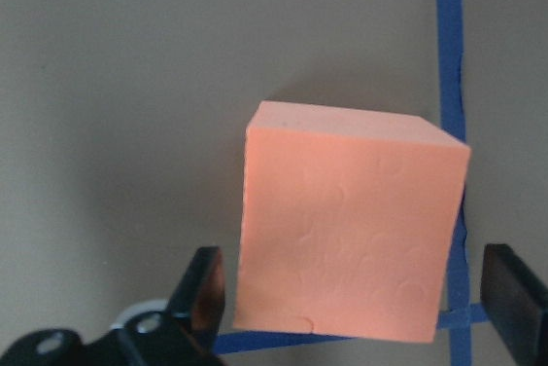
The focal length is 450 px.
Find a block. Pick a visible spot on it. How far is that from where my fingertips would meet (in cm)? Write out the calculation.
Where the fingertips would meet: pixel (351, 259), depth ≈ 15.9 cm
Block: pixel (353, 192), depth ≈ 12.7 cm
Forward = object depth - fingertip depth = 12.7 - 15.9 = -3.2 cm
Right of the fingertips ≈ -0.2 cm
Down from the fingertips ≈ -2.7 cm
Total distance = √(forward² + right² + down²) = √((-3.2)² + (-0.2)² + (-2.7)²) = 4.2 cm
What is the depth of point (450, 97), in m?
0.18
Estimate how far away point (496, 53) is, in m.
0.18
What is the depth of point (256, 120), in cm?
13.4
